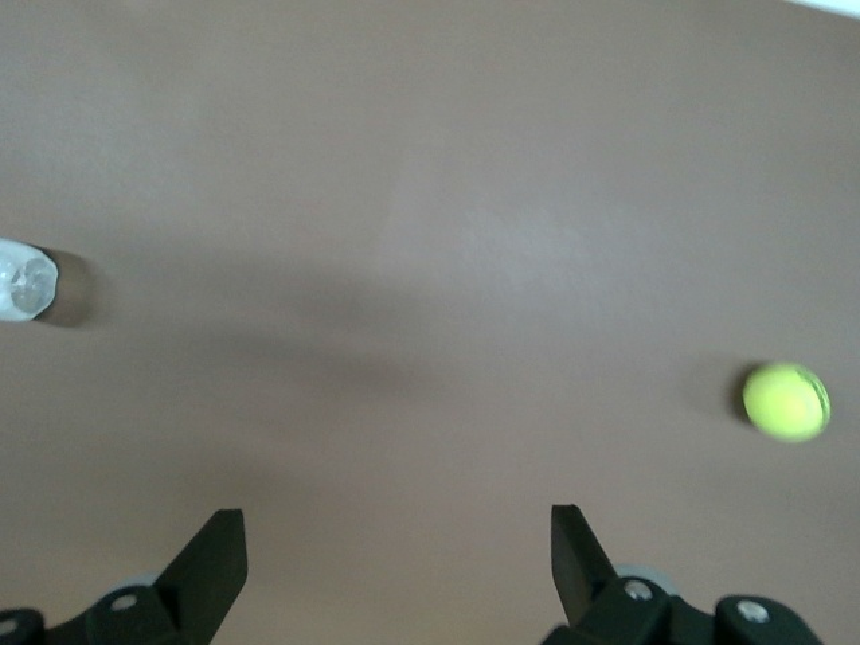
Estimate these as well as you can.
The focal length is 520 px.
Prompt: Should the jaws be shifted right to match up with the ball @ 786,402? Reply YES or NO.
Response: YES

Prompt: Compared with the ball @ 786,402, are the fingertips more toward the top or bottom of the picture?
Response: The fingertips are nearer the bottom of the picture than the ball @ 786,402.

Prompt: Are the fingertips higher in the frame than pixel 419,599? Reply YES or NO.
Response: YES.

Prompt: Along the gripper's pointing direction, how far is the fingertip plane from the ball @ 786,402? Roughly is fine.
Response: 29 cm ahead.

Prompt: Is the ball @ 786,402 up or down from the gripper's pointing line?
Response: Shift down.

